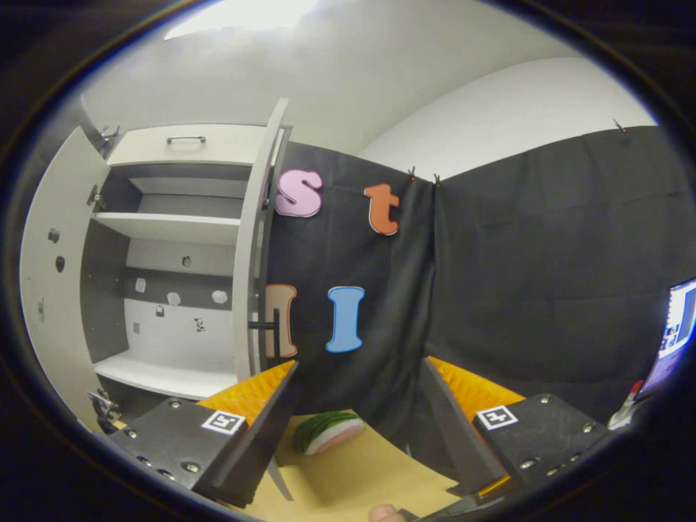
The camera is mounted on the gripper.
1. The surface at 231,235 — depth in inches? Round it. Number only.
22
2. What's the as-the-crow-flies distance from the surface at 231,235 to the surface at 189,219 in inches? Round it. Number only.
6
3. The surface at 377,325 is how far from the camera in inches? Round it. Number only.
38
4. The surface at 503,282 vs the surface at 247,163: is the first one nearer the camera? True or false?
false
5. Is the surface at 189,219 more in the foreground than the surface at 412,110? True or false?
true
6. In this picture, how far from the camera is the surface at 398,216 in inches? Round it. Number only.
44
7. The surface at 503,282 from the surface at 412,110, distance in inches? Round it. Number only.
79
